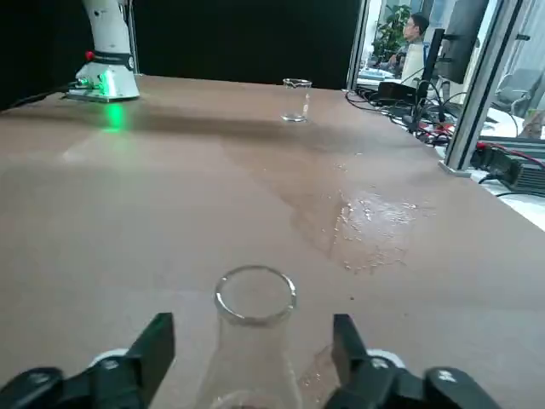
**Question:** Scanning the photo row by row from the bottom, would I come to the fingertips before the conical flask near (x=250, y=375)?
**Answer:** Nope.

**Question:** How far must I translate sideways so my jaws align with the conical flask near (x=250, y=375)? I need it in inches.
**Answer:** 0.4 in left.

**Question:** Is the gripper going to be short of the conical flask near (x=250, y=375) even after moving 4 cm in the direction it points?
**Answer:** Yep.

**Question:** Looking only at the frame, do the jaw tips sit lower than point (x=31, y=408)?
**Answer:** Nope.

